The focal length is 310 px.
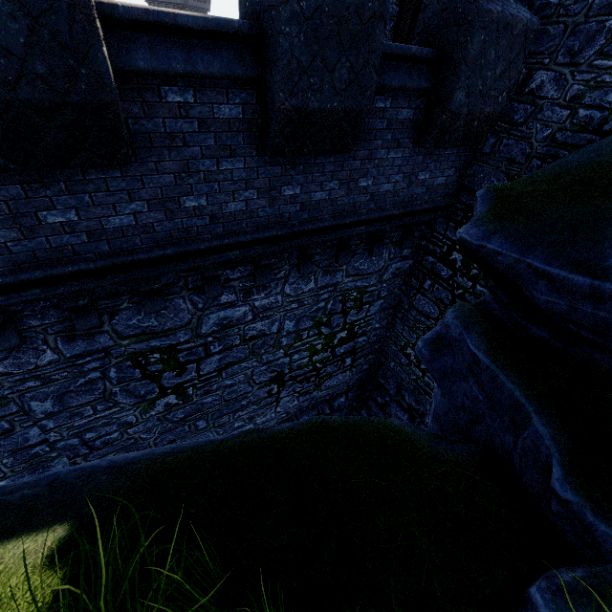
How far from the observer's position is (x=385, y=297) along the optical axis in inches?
363

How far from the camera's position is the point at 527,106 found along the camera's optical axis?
5527mm

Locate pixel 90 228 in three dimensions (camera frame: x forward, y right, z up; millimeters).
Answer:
(3734, -2632, 951)

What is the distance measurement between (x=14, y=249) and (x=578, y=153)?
7326 millimetres

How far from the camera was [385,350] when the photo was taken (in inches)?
430

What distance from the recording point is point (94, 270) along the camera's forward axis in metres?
4.05

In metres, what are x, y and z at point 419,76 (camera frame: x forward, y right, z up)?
(4.71, 1.75, 3.54)

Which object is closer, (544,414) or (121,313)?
(544,414)

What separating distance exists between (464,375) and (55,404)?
6821 mm

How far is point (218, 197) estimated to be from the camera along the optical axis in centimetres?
430

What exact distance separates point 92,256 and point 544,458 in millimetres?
5199

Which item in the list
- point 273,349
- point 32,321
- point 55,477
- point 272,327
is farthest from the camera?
point 273,349

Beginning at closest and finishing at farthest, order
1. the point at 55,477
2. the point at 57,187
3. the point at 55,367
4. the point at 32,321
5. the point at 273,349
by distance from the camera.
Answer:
the point at 55,477, the point at 57,187, the point at 32,321, the point at 55,367, the point at 273,349

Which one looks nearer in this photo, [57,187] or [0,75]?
[0,75]

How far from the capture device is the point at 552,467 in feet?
7.45

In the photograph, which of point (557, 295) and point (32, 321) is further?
point (32, 321)

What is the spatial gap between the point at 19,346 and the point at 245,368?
14.4 feet

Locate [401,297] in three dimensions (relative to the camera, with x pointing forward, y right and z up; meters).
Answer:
(9.56, 2.97, 0.25)

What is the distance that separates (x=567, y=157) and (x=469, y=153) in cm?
234

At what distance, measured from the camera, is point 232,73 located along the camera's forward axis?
344 centimetres

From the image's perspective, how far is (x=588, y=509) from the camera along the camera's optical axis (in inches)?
80.5

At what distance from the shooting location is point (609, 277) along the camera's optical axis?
8.80 feet

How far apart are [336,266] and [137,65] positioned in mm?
5035
